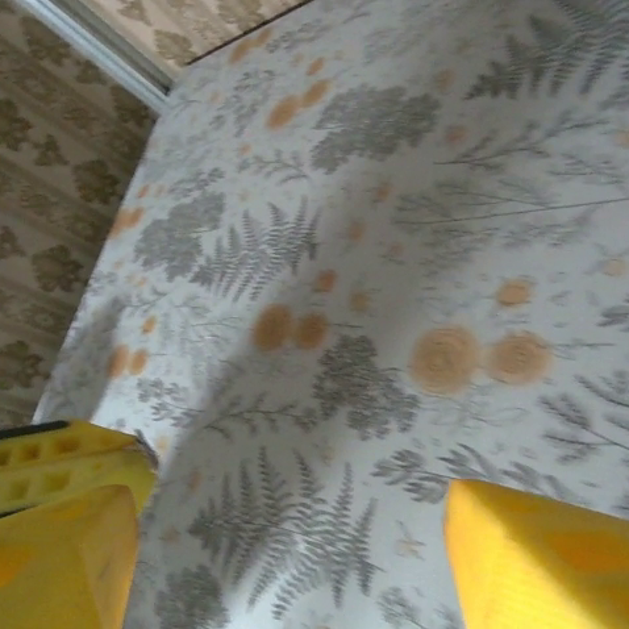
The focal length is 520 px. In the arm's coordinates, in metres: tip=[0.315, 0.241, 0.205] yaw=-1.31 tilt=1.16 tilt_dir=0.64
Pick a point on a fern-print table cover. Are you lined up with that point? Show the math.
Fern-print table cover: pixel (399, 267)
Where the gripper would land if lowered vertically: (580, 579)
Gap right in the image ~ -0.054 m
Gap up in the image ~ 0.190 m
Image right, in the arm's axes = (cos(yaw), sin(yaw)) = (cos(-1.31), sin(-1.31)) = (0.258, -0.966)
Image up, in the arm's axes = (-sin(yaw), cos(yaw)) = (0.966, 0.258)
Move = gap right * image right + gap up * image up = -0.054 * (0.258, -0.966) + 0.190 * (0.966, 0.258) = (0.170, 0.101) m
Goal = tip + move = (0.315, 0.241) + (0.170, 0.101) = (0.485, 0.342) m
Length of the move = sqrt(0.170**2 + 0.101**2) = 0.198 m
Lined up (within 0.02 m)? 0.198 >= 0.02, so no
